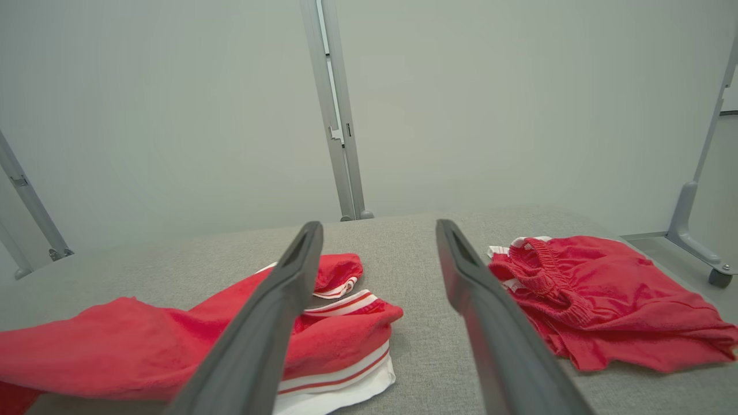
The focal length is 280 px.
Along the viewing direction, how far away is the point at (485, 152)? Use a full sentence.
The camera is separated from the point at (485, 152) by 0.777 meters.
If you measured straight from the point at (499, 174) to the point at (466, 252) with a ruler, what would you get? Use a full sentence.
The distance of the point at (499, 174) from the point at (466, 252) is about 0.794 meters.
In terms of depth, which comes first from the camera: the point at (178, 300) or the point at (77, 196)? Use a full sentence.
Looking at the point at (178, 300) and the point at (77, 196), what sits nearer the lens is the point at (178, 300).
What is the depth value of the point at (466, 252)? Use a full sentence.
The point at (466, 252) sits 0.090 meters from the camera.
Estimate depth: the point at (499, 174). Use a full sentence.
Relative to the camera, the point at (499, 174) sits at a depth of 0.800 meters.
am i right that the point at (671, 295) is further from camera than the point at (170, 30)
Yes or no?
No
